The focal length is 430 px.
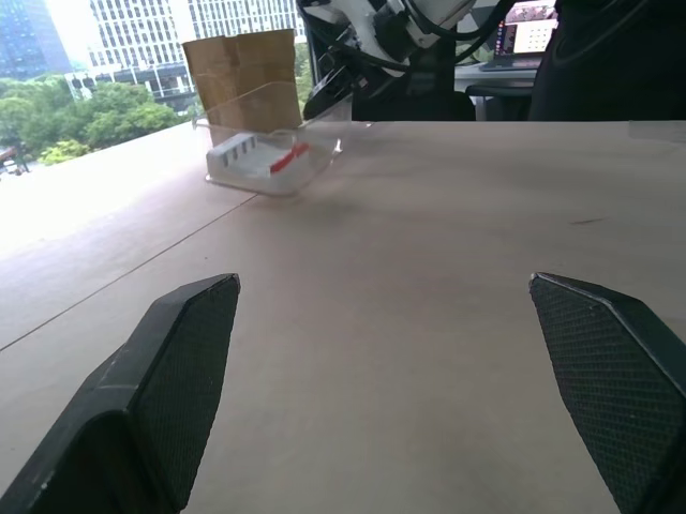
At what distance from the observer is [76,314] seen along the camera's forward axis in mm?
270

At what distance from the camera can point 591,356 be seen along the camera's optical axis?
0.254 feet

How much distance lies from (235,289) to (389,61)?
0.371 m

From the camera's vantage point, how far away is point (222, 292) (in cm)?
9.0

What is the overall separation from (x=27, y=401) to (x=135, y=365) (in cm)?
19.8

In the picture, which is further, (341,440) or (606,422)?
(341,440)

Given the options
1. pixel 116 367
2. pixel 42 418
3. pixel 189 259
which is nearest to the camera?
pixel 116 367

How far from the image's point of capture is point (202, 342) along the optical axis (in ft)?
0.253

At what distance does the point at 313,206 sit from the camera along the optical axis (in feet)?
1.269

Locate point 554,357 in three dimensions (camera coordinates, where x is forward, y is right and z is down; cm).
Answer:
(9.1, 4.6, 2.2)

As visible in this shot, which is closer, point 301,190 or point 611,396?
point 611,396

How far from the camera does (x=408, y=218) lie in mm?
339

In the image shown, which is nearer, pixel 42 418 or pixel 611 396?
pixel 611 396

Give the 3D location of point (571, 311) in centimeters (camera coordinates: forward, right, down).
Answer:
(8.4, 4.6, 1.1)

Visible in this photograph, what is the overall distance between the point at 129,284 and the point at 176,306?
0.831ft

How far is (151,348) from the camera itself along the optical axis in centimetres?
6.5

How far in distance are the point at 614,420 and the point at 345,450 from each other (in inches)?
4.16

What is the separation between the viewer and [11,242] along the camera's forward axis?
0.397m

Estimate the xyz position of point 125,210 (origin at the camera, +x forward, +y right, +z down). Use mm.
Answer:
(441, -229, -51)

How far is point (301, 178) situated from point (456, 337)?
28.0 cm

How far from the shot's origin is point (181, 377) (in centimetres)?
6.9

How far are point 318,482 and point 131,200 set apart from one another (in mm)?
418

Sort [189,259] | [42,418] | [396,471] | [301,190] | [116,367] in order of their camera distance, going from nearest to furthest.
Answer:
[116,367] < [396,471] < [42,418] < [189,259] < [301,190]
